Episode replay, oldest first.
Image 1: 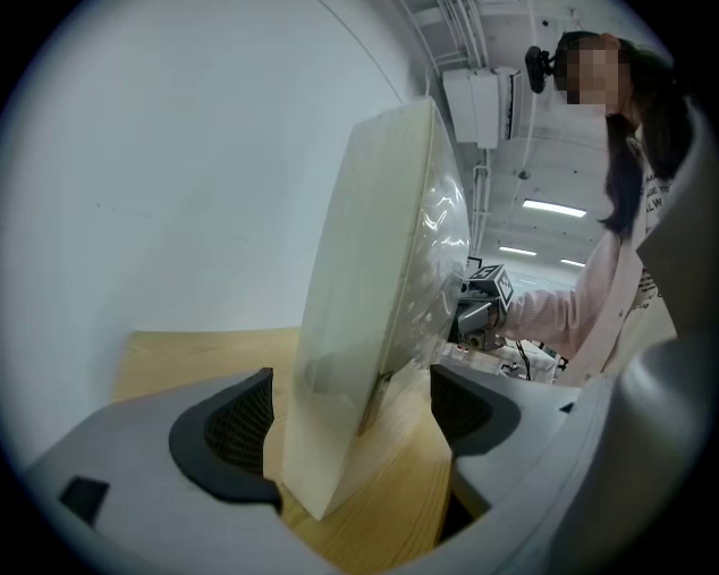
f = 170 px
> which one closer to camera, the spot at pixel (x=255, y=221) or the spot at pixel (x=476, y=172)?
The spot at pixel (x=255, y=221)
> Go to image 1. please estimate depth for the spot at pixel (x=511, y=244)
About 4.17 m
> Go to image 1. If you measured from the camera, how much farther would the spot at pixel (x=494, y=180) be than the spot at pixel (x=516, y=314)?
About 2.51 m
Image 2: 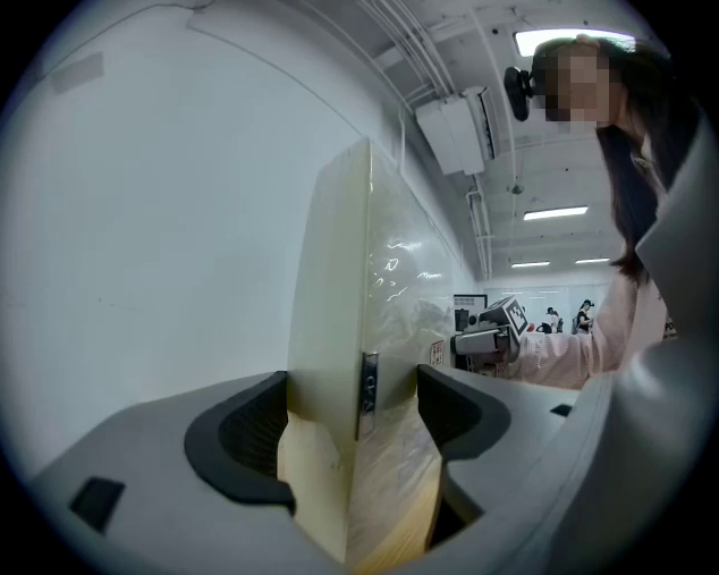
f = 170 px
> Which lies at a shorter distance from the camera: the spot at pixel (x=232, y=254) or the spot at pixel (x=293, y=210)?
The spot at pixel (x=232, y=254)
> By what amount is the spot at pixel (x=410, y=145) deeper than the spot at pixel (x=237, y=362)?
About 1.22 m
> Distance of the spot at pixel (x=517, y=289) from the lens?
About 4.41 m
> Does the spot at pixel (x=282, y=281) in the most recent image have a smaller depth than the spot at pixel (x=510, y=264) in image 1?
Yep
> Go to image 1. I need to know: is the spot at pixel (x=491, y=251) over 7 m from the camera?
Nope
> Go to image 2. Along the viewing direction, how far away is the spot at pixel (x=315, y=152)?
About 0.65 m
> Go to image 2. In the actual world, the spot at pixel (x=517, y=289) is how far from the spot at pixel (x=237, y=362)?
About 6.81 m
